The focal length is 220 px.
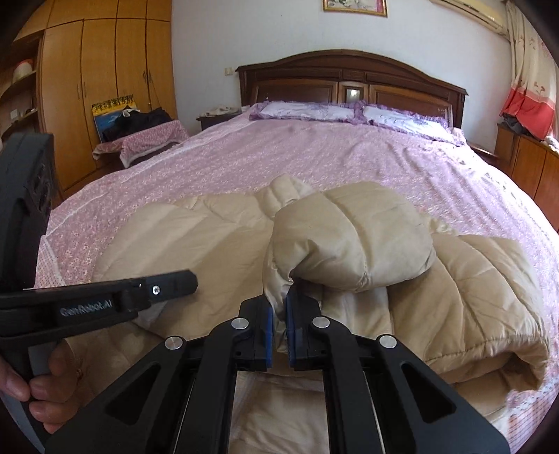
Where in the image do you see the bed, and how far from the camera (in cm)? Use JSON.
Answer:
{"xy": [314, 157], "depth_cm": 56.4}

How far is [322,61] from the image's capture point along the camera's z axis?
1377 millimetres

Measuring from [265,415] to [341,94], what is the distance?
6.250ft

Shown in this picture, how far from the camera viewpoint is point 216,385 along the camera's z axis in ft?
0.164

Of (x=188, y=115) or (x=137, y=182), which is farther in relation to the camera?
(x=188, y=115)

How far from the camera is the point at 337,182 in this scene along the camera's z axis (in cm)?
42.0

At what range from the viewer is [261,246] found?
0.222m

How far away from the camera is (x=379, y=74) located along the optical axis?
1.291m

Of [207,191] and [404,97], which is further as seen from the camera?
[404,97]

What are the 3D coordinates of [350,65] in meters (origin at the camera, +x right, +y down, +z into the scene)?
(0.604, -1.356, 1.327)

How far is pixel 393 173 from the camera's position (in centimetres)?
46.9

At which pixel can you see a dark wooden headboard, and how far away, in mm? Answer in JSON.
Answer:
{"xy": [349, 77], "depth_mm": 1392}

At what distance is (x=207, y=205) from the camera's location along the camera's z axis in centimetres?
29.5

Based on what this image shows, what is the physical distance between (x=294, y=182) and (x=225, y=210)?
0.119 m

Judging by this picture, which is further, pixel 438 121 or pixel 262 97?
pixel 262 97

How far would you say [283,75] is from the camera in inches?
60.48

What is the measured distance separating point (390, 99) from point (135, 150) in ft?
6.417

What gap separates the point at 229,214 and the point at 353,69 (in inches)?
71.52

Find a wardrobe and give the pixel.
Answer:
[104, 70]

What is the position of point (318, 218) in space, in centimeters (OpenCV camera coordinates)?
(2.7, -0.7, 14.2)
